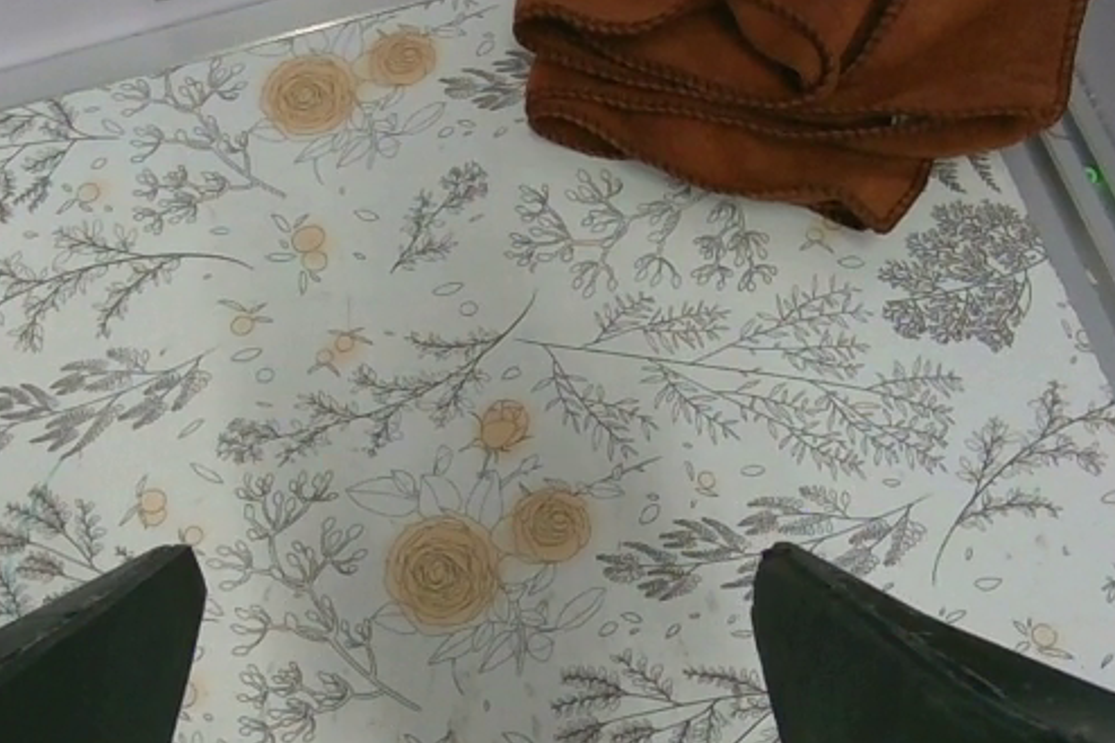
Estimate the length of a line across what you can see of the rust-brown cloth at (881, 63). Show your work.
Physical size ≈ 18.7 cm
Endpoints: (536, 63), (1073, 63)
Size in the image = 1073 - 536 = 537 px
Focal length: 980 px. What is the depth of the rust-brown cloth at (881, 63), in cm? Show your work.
Depth = focal length × physical size / size in the image = 980 × 18.7 / 537 = 34.1 cm
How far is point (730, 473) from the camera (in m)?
0.34
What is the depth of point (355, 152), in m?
0.39
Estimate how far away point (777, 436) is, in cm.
34.3
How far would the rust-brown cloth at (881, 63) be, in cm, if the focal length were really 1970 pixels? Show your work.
Depth = focal length × physical size / size in the image = 1970 × 18.7 / 537 = 68.6 cm
